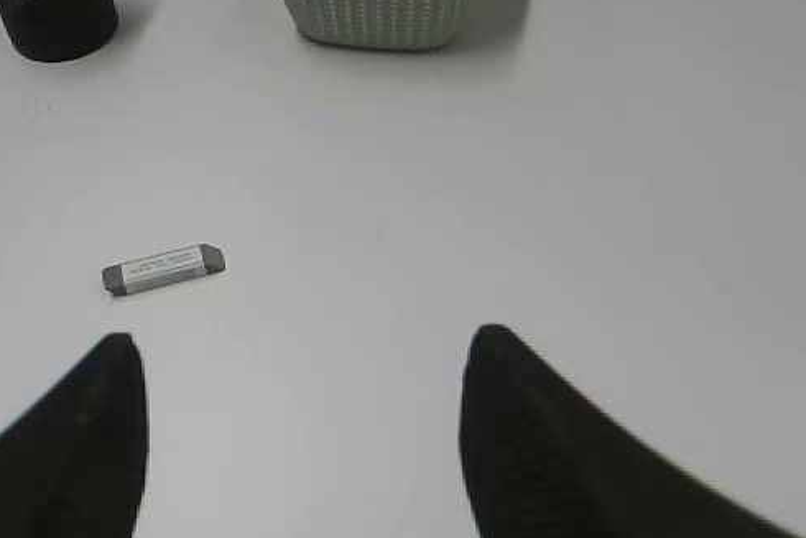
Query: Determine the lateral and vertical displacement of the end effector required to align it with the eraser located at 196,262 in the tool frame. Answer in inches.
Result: You'd move 2.1 in to the left and 4.9 in down.
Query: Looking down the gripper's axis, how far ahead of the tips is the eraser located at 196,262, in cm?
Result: Approx. 28.8 cm.
